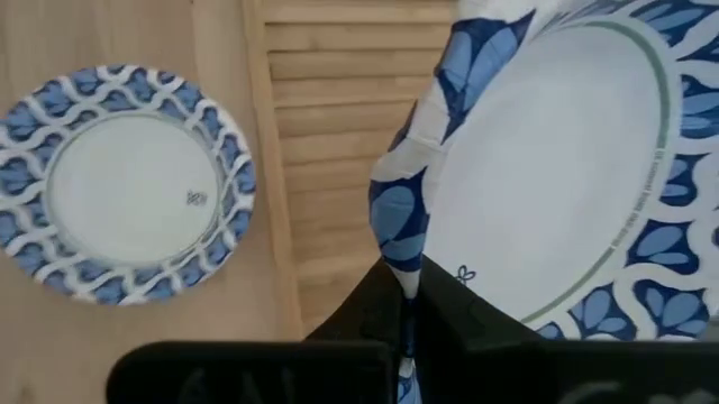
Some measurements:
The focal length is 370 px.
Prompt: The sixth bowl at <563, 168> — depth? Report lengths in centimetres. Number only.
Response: 14.5

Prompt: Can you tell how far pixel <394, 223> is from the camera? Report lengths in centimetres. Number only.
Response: 8.3

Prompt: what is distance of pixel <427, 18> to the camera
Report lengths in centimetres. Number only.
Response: 37.4

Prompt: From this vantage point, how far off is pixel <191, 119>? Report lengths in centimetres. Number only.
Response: 30.1

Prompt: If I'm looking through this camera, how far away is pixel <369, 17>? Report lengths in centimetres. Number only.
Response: 35.7

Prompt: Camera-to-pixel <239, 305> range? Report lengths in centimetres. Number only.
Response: 32.9

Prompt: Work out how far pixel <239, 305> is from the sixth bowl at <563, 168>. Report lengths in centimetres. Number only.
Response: 28.6

